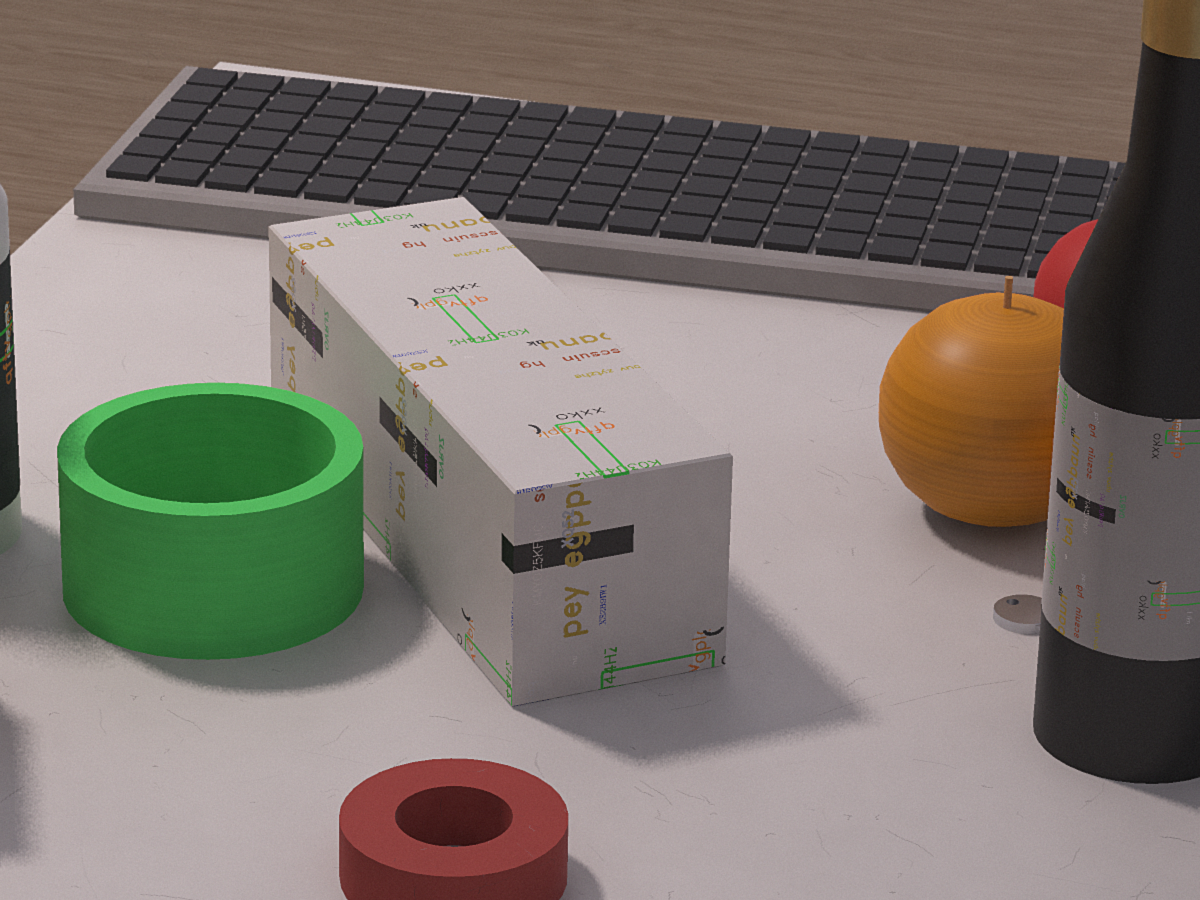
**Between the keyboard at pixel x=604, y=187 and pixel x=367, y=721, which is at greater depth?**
the keyboard at pixel x=604, y=187

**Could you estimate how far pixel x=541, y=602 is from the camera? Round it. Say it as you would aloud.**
one hundred twenty-two centimetres

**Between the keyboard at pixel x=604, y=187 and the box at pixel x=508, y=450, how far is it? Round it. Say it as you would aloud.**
thirty-four centimetres

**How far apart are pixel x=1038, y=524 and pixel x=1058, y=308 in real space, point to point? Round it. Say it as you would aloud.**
seven centimetres

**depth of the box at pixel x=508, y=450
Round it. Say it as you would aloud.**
one hundred twenty-two centimetres

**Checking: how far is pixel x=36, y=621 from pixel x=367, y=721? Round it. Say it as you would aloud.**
twelve centimetres

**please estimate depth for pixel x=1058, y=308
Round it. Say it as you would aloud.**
one hundred thirty-three centimetres

